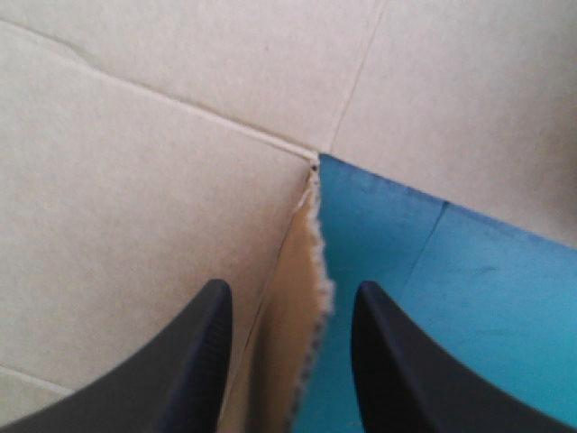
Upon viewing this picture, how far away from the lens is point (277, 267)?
142mm

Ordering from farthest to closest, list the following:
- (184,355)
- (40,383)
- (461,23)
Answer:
(40,383), (461,23), (184,355)

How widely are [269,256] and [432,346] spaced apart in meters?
0.066

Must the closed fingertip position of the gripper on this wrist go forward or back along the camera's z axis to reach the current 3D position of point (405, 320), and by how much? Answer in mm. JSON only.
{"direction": "back", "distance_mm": 25}

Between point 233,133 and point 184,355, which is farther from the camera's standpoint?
point 233,133

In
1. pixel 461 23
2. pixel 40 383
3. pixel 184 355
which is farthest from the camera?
pixel 40 383

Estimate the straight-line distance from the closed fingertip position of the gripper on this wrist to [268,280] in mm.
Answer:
24

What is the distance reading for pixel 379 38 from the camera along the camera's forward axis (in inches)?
5.07

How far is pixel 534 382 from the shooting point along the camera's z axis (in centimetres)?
14.9

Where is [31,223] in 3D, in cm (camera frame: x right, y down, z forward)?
(-8.1, 0.9, 14.3)

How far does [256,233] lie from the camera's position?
0.142 metres

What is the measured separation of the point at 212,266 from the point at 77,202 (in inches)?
1.83

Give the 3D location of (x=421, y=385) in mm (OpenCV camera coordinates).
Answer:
(22, 31, 73)

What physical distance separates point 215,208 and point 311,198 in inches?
1.20

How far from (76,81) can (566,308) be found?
168mm

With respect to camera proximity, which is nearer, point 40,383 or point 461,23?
point 461,23

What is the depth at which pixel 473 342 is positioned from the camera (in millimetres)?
147

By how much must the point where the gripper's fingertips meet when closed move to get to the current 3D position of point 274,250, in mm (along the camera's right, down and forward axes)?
(-5, -15, 20)

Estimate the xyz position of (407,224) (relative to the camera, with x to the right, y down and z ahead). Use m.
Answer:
(0.038, 0.009, 0.140)

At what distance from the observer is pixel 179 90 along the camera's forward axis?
0.437 ft

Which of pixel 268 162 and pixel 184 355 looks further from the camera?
pixel 268 162

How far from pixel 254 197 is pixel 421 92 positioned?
5.9 centimetres

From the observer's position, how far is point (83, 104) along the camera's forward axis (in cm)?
13.5

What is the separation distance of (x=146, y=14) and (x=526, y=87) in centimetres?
11.2

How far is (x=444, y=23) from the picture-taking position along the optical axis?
0.418ft

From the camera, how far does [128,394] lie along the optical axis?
0.068m

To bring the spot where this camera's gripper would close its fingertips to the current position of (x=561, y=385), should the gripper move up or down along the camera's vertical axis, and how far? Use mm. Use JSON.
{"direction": "down", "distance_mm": 31}
